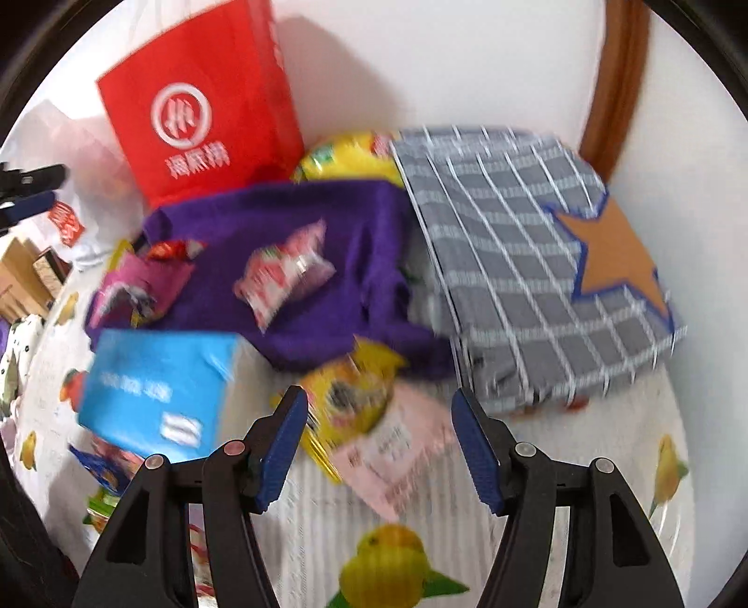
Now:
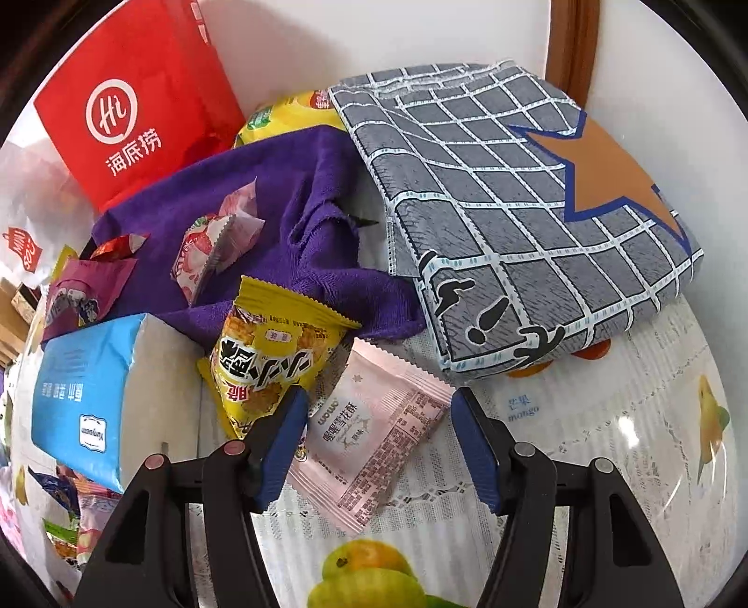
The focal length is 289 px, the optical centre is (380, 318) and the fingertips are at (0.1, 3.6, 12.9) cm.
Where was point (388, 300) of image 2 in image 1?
[433, 354]
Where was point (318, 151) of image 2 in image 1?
[379, 206]
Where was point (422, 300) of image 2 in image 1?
[454, 354]
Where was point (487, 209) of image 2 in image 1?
[512, 287]
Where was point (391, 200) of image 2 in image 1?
[444, 276]
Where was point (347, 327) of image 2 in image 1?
[399, 367]
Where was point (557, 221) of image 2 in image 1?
[564, 301]
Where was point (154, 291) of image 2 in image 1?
[218, 304]
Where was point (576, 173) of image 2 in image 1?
[589, 256]
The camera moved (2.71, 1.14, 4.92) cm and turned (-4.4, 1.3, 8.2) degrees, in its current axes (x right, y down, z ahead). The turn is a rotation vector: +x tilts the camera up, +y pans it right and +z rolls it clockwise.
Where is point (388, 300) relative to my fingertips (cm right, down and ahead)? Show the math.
In image 1: (433, 354)
Lens distortion: small
Corrected for the turn = (433, 354) rotated by (4.4, -1.3, -8.2) degrees = (429, 324)
Shift in x = 429 − 388 = 41 px
Pixels from centre = 429 − 380 = 49 px
Depth = (focal length × move right − pixels from centre × move ahead) ÷ shift = (289 × 2.71 − 49 × 4.92) ÷ 41 = (783.19 − 241.08) ÷ 41 = 542.11 ÷ 41 = 13.2 cm
Right of the camera = (x − centre x) × depth ÷ focal length = (388 − 380) × 13.2 ÷ 289 = 0.4 cm
Down from the camera = (y − centre y) × depth ÷ focal length = (300 − 318) × 13.2 ÷ 289 = -0.8 cm
Offset = (right, down, depth) − fingertips = (0.4, -0.8, 13.2) − (0.1, 3.6, 12.9) = (0.3, -4.4, 0.3) cm
Between the fingers? no
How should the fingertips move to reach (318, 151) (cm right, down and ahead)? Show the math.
In image 1: (379, 206)
Lens distortion: too large to triangulate
Estimated depth ≈ 20.3 cm
Right of the camera ≈ -5.0 cm
Down from the camera ≈ -13.5 cm
Offset = (right, down, depth) − fingertips = (-5.0, -13.5, 20.3) − (0.1, 3.6, 12.9) = (-5.1, -17.1, 7.4) cm
Between the fingers? no
